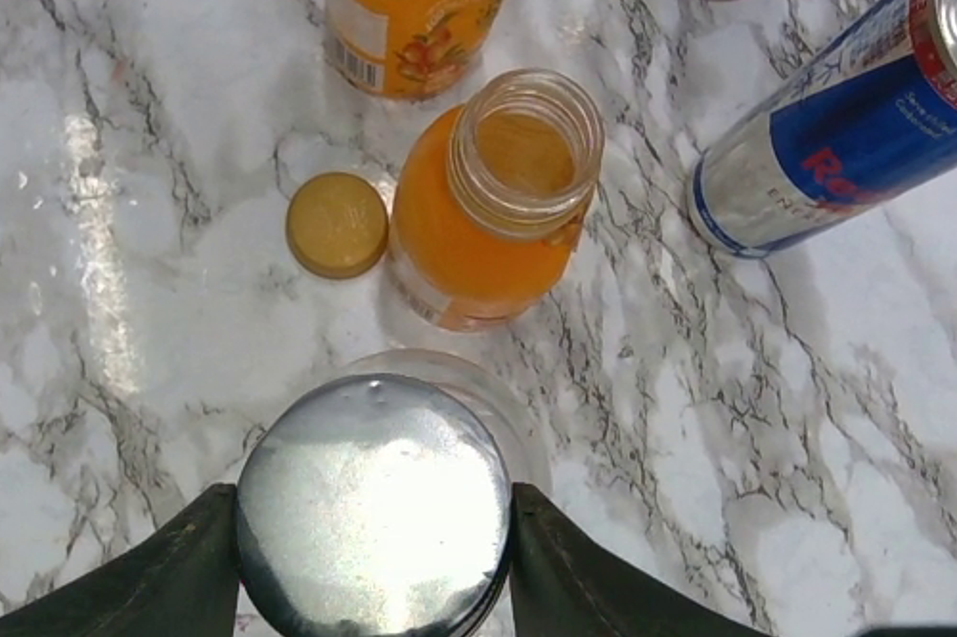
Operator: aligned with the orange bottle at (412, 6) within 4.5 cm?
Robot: yes
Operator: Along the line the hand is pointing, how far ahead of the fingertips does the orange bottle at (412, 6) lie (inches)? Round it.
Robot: 7
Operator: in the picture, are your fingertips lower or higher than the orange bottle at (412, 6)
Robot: lower
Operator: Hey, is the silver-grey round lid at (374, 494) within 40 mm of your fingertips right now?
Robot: yes
